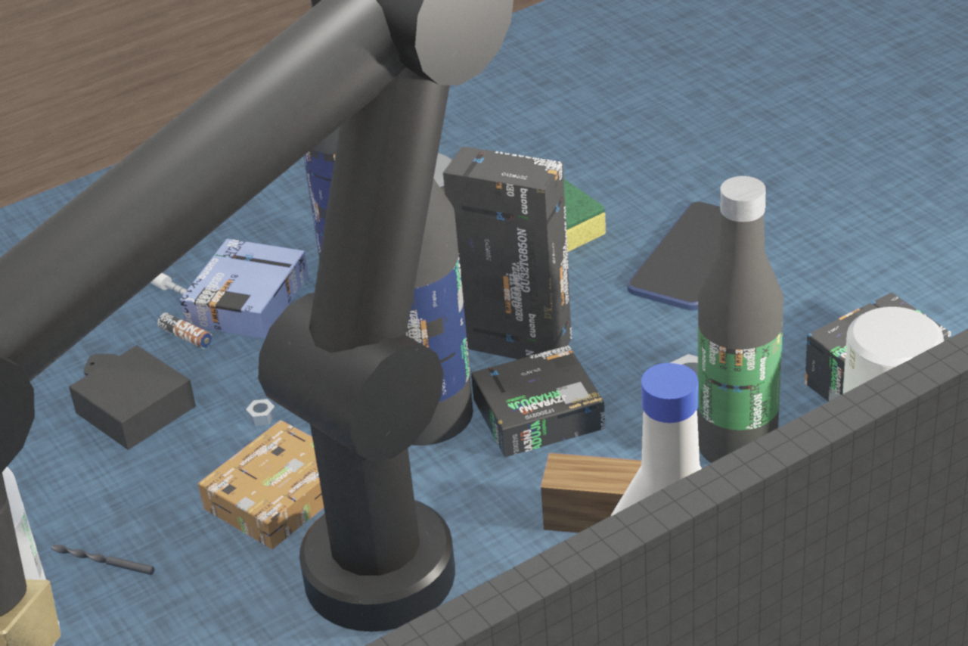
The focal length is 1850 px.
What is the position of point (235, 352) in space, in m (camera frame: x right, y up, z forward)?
(-0.205, -0.025, 1.522)

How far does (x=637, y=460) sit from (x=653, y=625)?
601 mm

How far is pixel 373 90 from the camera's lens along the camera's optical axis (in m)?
1.07

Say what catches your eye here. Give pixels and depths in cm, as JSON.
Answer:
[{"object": "phone", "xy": [681, 259], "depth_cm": 156.8}]

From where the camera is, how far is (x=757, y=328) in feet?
4.23

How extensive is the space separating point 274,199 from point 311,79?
0.66m

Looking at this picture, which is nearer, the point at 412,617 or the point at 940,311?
the point at 412,617

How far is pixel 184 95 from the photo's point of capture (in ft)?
11.80

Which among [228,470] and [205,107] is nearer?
[205,107]

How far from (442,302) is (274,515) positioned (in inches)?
7.69

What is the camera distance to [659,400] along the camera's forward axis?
979 millimetres

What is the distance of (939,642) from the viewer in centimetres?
86.3

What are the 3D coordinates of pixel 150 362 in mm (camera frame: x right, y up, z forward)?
(-266, -32, 1472)

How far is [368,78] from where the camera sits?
1.06 meters

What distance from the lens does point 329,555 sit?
1.28 m

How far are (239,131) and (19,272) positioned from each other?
0.14m

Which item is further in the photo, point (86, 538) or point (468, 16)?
point (86, 538)

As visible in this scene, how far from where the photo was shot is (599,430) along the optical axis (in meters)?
1.41
